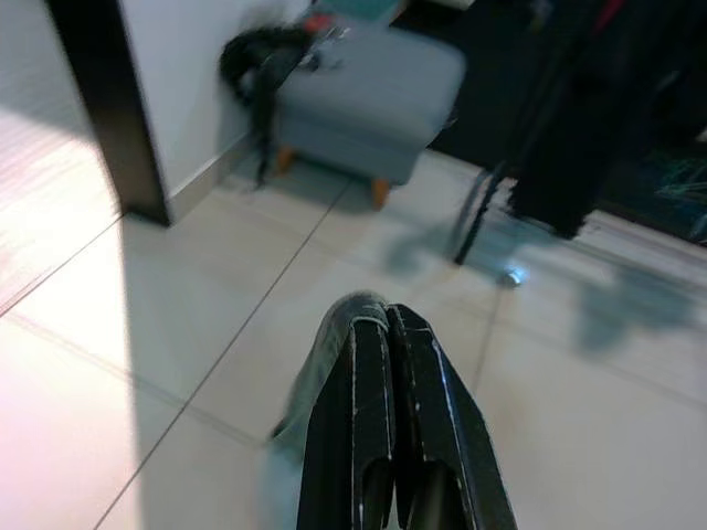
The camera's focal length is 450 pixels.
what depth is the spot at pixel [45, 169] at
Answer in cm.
It's roughly 112.8 cm from the lens.
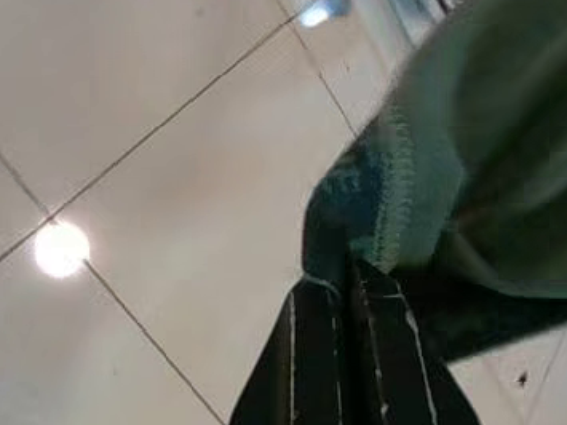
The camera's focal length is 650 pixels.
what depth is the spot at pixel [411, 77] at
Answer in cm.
It's roughly 11.6 cm from the lens.
